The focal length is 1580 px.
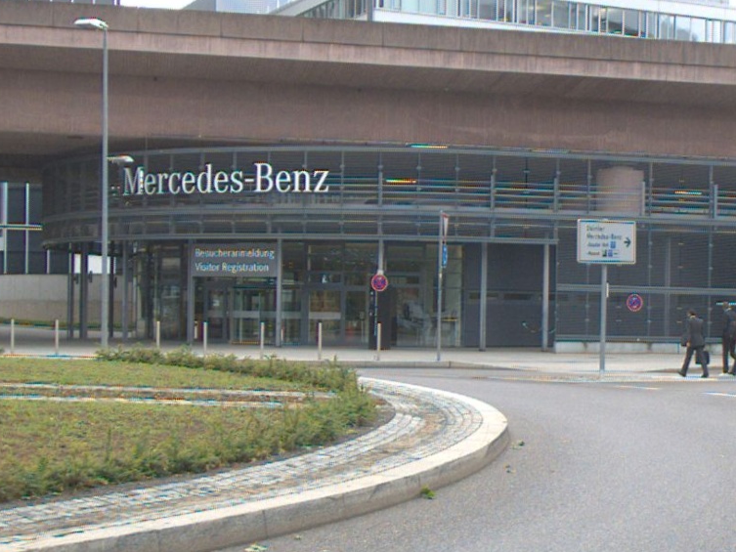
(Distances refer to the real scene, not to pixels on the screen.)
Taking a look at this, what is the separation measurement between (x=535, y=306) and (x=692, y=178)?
13.8 m

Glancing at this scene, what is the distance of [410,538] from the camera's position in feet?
33.4

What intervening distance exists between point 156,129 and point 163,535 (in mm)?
54566

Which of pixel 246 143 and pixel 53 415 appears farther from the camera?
pixel 246 143

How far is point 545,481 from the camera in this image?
44.1ft

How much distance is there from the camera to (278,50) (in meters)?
59.3

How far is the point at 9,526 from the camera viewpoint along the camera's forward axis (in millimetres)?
9350

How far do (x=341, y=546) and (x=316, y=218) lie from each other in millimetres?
49616

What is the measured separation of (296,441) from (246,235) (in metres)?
46.5

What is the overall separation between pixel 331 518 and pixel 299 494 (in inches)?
17.0

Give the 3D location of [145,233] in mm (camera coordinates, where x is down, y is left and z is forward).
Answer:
(-1523, 8618, 62077)

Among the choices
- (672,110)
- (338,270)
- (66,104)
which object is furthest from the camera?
(338,270)

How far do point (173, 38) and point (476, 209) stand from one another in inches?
496

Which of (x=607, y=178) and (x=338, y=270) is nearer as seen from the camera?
(x=607, y=178)

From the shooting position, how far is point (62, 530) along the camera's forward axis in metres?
9.42

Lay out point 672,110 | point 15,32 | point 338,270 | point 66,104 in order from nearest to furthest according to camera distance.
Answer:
point 15,32
point 66,104
point 672,110
point 338,270

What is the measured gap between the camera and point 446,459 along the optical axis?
515 inches

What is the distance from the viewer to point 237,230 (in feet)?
197

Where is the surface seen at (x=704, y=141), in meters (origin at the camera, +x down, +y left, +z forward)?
(-5.45, -14.24, 66.38)

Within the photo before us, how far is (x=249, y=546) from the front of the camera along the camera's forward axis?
9.47 meters

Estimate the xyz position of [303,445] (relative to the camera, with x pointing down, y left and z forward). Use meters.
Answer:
(1.40, 0.55, 13.66)

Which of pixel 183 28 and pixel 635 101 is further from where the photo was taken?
pixel 635 101

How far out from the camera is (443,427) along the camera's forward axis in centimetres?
1730
